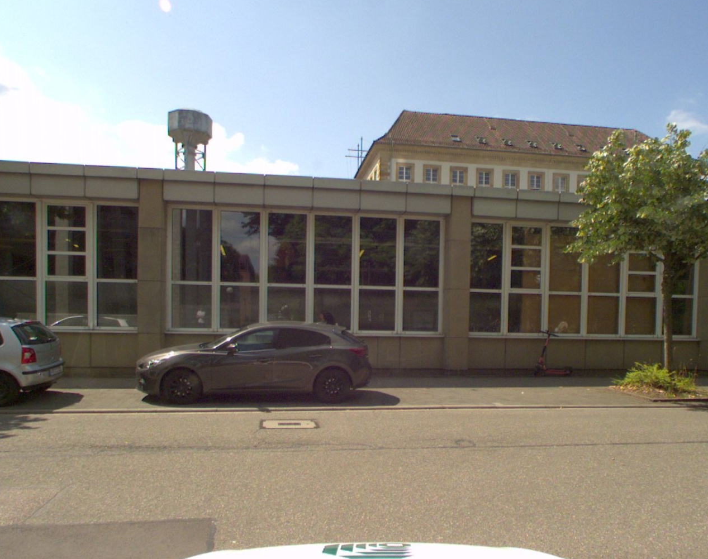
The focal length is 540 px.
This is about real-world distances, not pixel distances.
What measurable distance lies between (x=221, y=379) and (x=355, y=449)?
398 cm

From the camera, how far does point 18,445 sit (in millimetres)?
6381

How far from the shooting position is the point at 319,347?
9.91 meters

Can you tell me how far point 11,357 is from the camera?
9067 mm

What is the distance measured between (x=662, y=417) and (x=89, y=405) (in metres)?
9.71

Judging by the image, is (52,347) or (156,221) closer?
(52,347)

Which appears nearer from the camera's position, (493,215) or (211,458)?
(211,458)

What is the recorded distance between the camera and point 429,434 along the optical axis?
7.19 metres

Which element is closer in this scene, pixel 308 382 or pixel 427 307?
pixel 308 382

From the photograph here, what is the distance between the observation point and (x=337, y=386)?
386 inches

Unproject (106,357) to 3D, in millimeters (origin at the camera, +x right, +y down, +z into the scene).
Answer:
(-5997, 1877, 13110)

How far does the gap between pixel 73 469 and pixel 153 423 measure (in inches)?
94.7

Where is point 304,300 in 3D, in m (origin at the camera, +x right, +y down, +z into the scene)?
(-1.26, 0.56, 14.01)

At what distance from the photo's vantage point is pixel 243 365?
9.66 meters

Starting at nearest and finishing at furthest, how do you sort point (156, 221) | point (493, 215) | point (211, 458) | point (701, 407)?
point (211, 458) < point (701, 407) < point (156, 221) < point (493, 215)

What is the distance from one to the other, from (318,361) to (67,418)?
13.7ft

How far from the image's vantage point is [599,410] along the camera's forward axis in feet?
31.4

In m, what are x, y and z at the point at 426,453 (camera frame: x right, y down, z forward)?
(0.86, 2.01, 6.17)

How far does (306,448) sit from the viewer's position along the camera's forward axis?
6.29 metres

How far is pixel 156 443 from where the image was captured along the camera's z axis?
6.57 meters

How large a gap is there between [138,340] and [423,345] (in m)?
7.15

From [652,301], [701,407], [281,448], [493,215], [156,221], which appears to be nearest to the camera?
[281,448]

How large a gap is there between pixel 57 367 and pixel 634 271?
14582 millimetres
